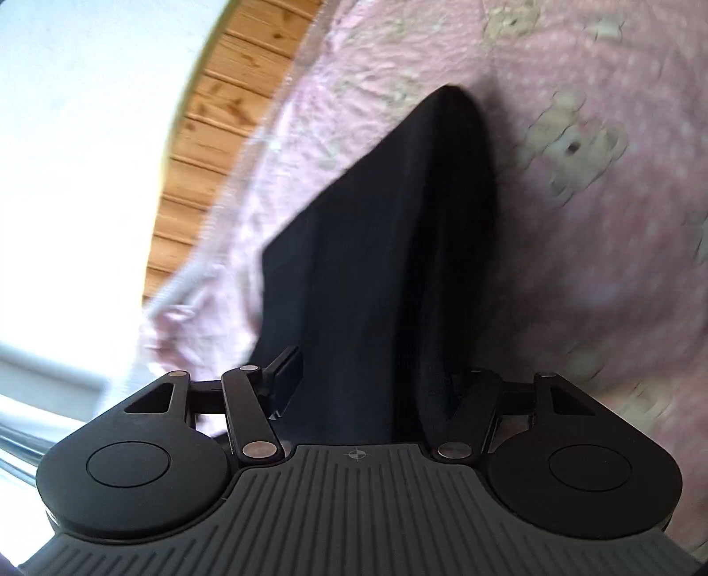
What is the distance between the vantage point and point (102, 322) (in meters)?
0.70

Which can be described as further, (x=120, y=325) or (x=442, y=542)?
(x=120, y=325)

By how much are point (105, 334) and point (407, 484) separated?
0.99 meters

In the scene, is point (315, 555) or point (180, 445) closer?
point (315, 555)

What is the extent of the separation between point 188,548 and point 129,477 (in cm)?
2.1

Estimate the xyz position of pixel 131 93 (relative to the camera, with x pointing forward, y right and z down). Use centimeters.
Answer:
(48.3, -49.5, -42.4)

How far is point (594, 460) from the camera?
0.05 meters

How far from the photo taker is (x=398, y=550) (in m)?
0.04

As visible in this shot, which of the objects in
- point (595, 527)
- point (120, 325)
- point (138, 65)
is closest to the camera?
point (595, 527)

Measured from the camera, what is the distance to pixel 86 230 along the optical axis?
58.1 centimetres

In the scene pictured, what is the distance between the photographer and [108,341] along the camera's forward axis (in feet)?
2.39

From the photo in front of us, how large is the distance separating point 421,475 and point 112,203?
2.708 feet

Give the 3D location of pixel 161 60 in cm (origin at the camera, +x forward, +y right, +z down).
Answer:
(47.3, -42.6, -48.6)

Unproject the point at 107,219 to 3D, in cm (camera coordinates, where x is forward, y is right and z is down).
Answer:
(59.4, -59.9, -16.8)

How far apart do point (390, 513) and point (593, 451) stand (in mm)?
44

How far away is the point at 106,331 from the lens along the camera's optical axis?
716mm

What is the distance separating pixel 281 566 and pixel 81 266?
3.005 ft

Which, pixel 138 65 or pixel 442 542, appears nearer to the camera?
pixel 442 542

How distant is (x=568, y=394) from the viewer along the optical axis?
0.08 meters

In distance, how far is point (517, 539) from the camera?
0.117 ft

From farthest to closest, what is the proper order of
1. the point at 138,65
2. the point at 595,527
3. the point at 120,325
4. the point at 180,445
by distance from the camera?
the point at 120,325, the point at 138,65, the point at 180,445, the point at 595,527

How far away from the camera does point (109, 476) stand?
0.137ft

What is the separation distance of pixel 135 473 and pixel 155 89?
0.76m
